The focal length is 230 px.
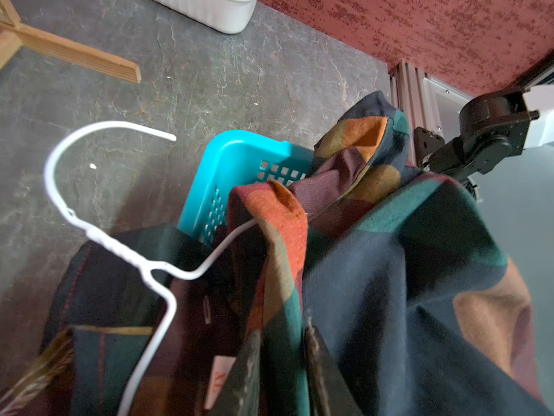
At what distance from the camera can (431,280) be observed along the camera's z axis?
12.5 centimetres

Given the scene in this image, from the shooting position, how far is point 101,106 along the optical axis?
0.977 feet

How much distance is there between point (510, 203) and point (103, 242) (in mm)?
677

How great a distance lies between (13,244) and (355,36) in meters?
0.687

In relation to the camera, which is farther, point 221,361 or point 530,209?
point 530,209

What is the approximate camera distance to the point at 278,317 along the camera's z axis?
0.282 ft

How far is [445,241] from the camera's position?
0.407 ft

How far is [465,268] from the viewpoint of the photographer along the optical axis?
0.381ft

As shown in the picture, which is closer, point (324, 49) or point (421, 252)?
point (421, 252)

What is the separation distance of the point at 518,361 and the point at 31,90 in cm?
50.5

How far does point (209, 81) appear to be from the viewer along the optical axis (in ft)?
1.203

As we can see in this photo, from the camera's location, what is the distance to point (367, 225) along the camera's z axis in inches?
5.08

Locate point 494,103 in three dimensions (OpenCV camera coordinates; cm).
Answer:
(30.1, -13.5, 31.2)

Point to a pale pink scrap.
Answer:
(219, 375)

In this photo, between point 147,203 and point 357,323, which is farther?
point 147,203

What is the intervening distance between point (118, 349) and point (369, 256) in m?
0.123

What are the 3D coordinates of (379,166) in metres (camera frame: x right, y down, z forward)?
(0.081, -0.031, 0.182)

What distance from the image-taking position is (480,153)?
1.077 ft
